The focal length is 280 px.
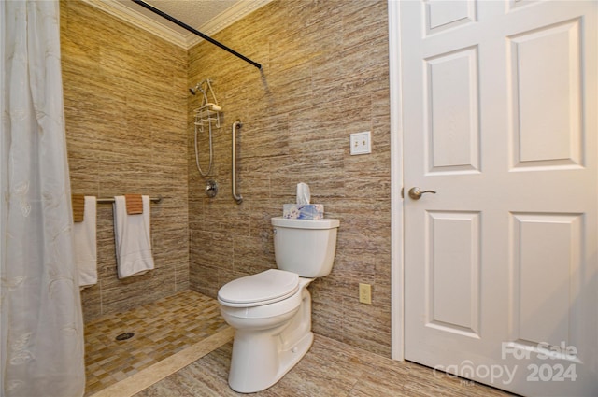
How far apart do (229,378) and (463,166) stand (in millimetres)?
1488

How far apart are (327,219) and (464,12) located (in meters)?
1.21

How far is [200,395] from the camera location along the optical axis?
48.7 inches

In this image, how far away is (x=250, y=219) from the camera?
6.87 feet

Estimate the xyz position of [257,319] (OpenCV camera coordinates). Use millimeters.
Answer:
(-182, 532, 1209)

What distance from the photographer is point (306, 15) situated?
175 cm

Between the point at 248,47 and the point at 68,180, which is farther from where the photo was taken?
the point at 248,47

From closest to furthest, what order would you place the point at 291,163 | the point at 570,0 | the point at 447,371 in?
the point at 570,0 < the point at 447,371 < the point at 291,163

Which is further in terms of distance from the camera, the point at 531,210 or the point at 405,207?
the point at 405,207

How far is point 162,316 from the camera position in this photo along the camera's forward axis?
205cm

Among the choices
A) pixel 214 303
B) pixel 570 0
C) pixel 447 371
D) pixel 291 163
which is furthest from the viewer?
pixel 214 303

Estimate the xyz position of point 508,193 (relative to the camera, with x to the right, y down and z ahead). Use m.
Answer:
(0.91, -0.02, 1.19)

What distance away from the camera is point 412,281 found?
1430 millimetres

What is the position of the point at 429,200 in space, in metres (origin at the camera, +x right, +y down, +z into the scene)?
(0.65, 0.01, 1.38)

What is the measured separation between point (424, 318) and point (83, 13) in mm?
2921

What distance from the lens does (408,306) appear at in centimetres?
144

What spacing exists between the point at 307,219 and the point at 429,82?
37.2 inches

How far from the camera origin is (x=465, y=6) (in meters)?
1.27

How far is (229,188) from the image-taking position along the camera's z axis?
2.24 m

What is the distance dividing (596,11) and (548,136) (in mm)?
472

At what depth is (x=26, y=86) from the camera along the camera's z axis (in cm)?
103

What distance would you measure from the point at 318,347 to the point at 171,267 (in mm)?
1535

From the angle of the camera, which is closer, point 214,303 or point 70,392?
point 70,392
